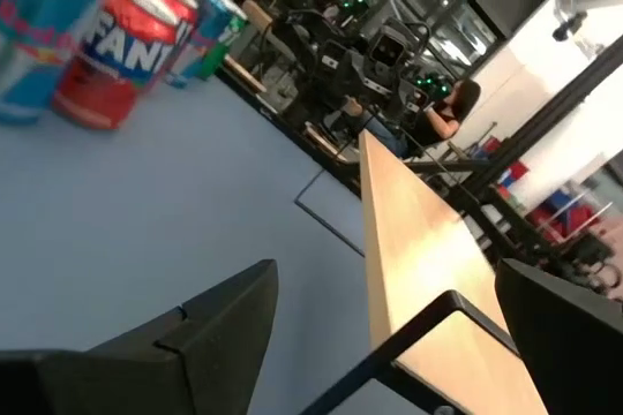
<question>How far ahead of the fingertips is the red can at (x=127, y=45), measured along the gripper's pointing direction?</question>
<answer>0.238 m</answer>
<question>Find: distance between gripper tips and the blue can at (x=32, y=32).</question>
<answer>0.298 m</answer>
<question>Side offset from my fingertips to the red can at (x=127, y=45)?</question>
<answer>Left 0.199 m</answer>
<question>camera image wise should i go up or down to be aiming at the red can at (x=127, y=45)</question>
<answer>Up</answer>
